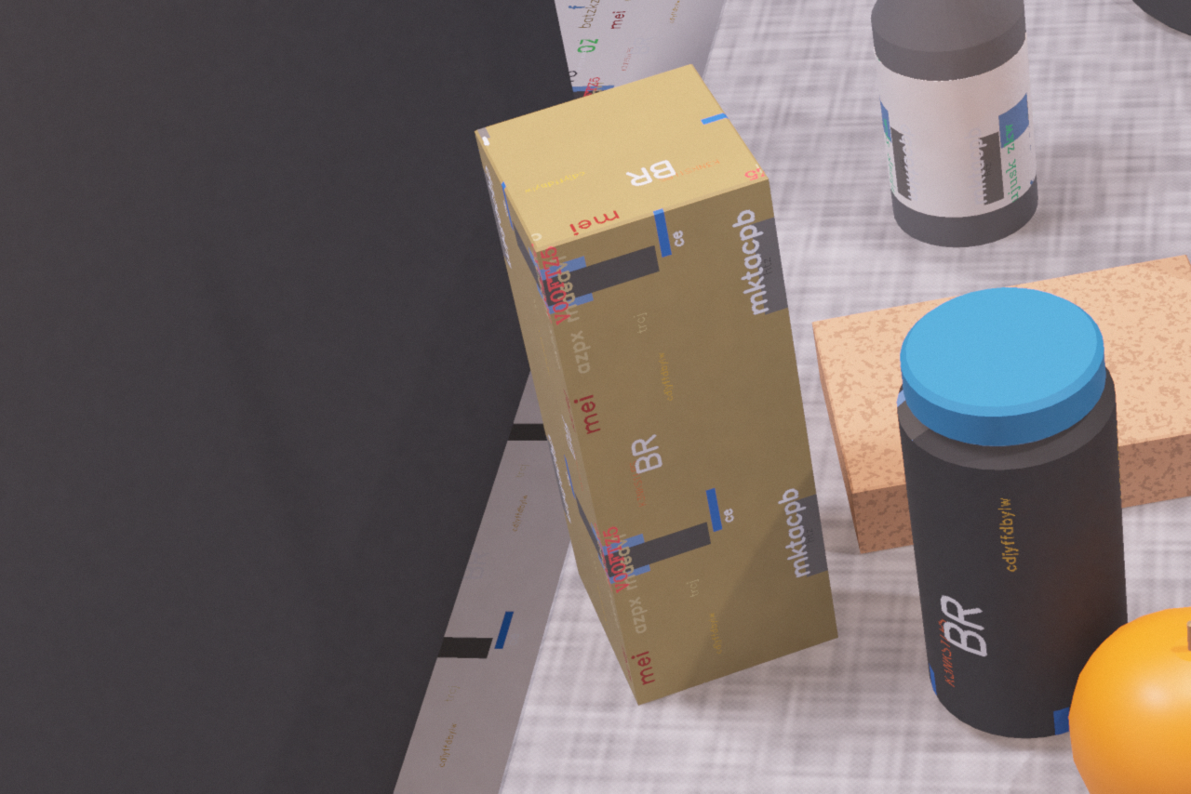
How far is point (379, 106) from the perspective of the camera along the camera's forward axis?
5.571ft

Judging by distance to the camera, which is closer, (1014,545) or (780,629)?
(1014,545)

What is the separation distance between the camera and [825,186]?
3.533 ft

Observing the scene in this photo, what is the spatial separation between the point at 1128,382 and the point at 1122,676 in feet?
0.574

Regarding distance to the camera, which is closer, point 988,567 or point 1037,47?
point 988,567

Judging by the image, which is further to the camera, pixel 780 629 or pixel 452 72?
pixel 452 72

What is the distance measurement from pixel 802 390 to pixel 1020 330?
0.724 feet

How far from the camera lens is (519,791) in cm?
84.5

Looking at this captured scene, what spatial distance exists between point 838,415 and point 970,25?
0.164m

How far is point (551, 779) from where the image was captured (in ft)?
2.780

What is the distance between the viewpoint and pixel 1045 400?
738 millimetres

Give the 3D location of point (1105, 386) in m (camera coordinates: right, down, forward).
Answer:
(0.150, -0.003, 0.764)

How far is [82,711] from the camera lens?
1.270m

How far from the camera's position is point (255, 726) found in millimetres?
1487

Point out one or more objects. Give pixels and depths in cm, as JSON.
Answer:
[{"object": "jar", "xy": [1011, 503], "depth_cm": 75.6}]

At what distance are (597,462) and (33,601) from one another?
503 millimetres

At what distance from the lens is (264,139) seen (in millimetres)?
1504

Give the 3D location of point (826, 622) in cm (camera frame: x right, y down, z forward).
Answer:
(7.7, 7.5, 86.8)
